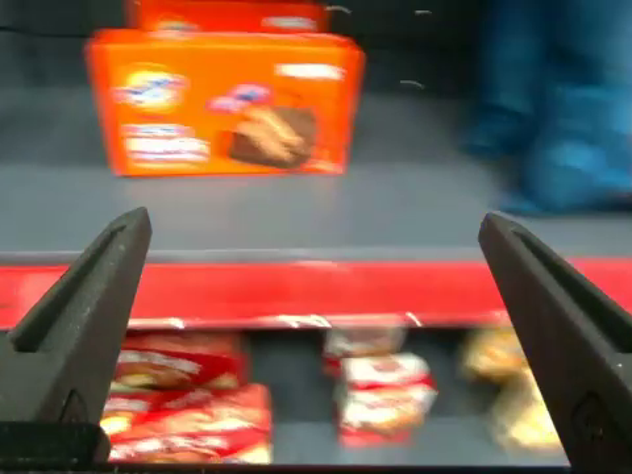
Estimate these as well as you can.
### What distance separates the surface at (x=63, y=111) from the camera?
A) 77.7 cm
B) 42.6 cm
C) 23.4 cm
B)

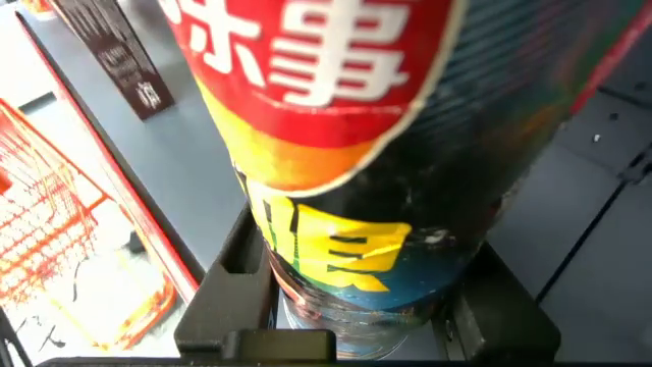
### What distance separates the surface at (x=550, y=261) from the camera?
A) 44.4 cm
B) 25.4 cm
B)

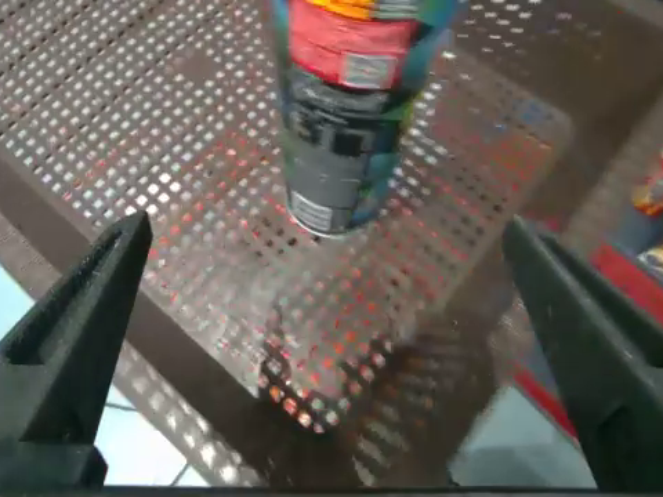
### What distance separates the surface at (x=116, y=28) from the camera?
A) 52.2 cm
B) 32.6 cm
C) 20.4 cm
B)

